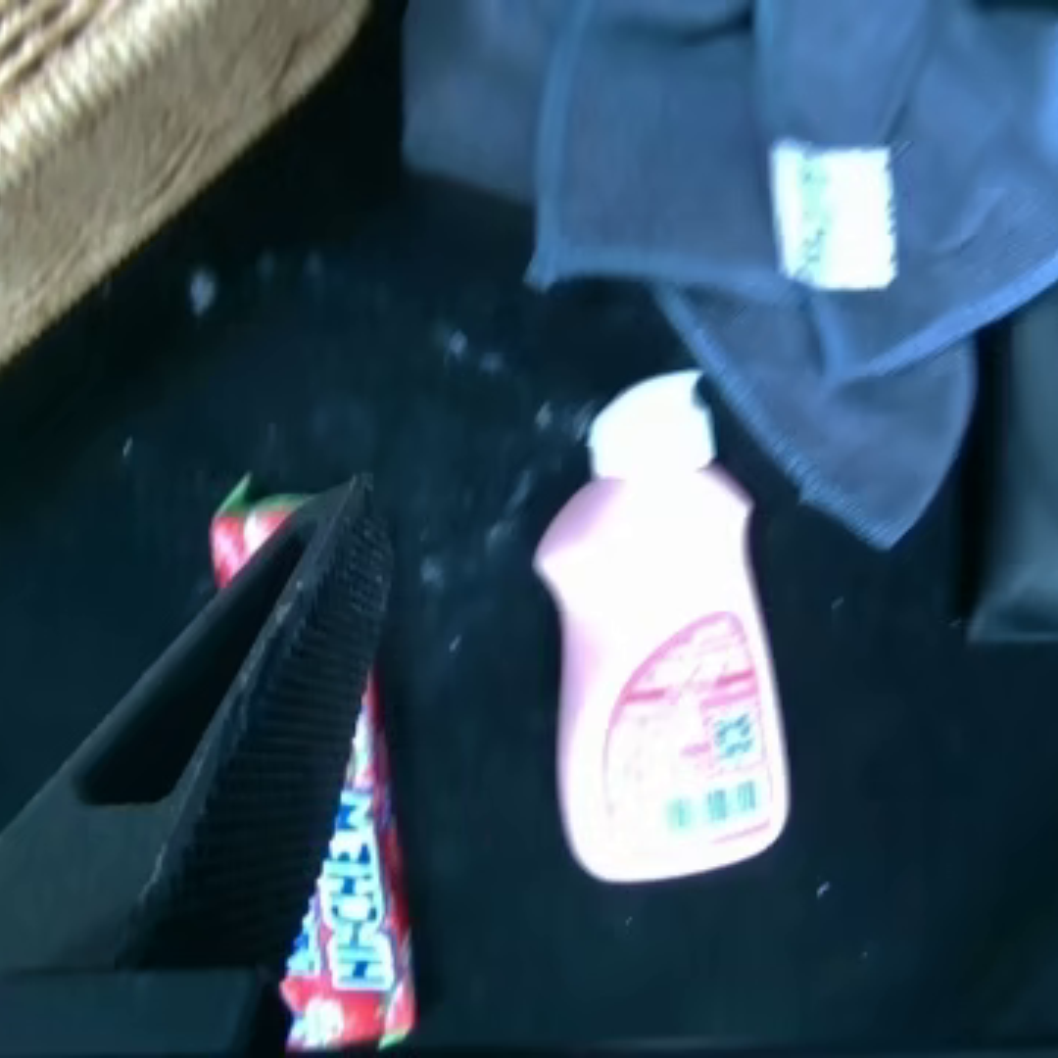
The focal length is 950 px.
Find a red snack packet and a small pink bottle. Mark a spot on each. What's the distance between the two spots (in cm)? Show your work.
Red snack packet: at (348, 997), depth ~ 21.6 cm
Small pink bottle: at (674, 780), depth ~ 21.8 cm
Offset across the image ~ 9.0 cm
Depth offset = 21.8 - 21.6 = 0.2 cm
Distance = sqrt(offset across the image**2 + depth offset**2) = sqrt(9.0**2 + 0.2**2) = 9.0 cm
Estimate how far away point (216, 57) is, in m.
0.169
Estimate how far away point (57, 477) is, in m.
0.208
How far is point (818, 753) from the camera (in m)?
0.259
